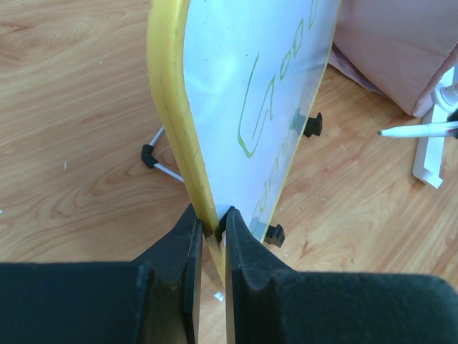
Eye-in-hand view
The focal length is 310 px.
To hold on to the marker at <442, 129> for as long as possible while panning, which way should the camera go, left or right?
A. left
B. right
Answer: B
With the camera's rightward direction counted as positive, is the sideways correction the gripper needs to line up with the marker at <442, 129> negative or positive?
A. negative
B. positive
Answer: B
